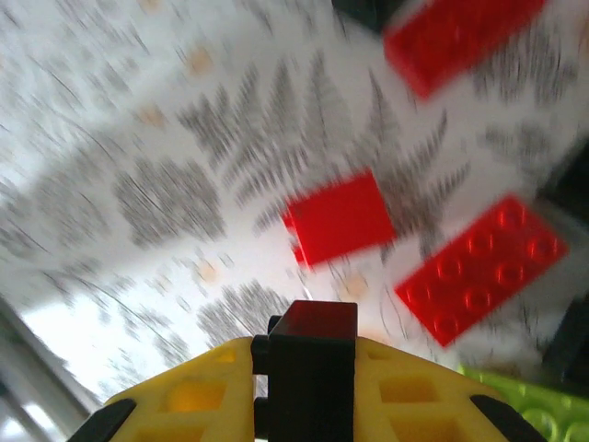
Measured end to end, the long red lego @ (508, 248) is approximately 62 millimetres.
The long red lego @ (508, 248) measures 30 millimetres across.
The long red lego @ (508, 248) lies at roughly 142 millimetres from the camera.
